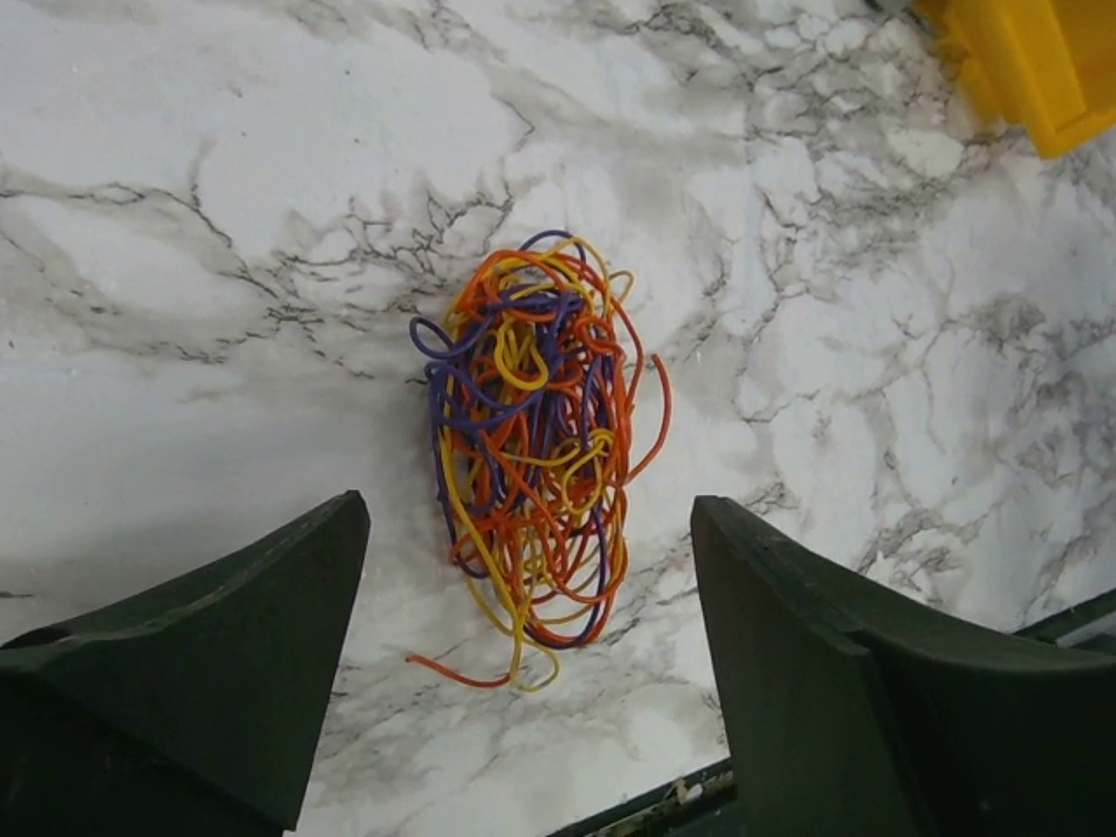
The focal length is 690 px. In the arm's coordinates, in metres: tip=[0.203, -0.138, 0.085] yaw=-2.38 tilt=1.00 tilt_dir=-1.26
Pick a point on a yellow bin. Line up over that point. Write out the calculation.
Yellow bin: at (1036, 60)
Going straight down, the gripper lands at: (407, 485)
Offset right in the picture ≈ 0.321 m
Offset up in the picture ≈ 0.203 m
Picture right, in the arm's axes = (cos(yaw), sin(yaw)) = (cos(-2.38), sin(-2.38)) = (-0.724, -0.690)
Picture up, in the arm's axes = (-sin(yaw), cos(yaw)) = (0.690, -0.724)
Move = offset right * picture right + offset up * picture up = 0.321 * (-0.724, -0.690) + 0.203 * (0.690, -0.724) = (-0.092, -0.368) m
Goal = tip + move = (0.203, -0.138) + (-0.092, -0.368) = (0.111, -0.506) m
Distance to move = sqrt((-0.092)^2 + (-0.368)^2) = 0.379 m
Already lined up (within 0.02 m)? 0.379 >= 0.02, so no
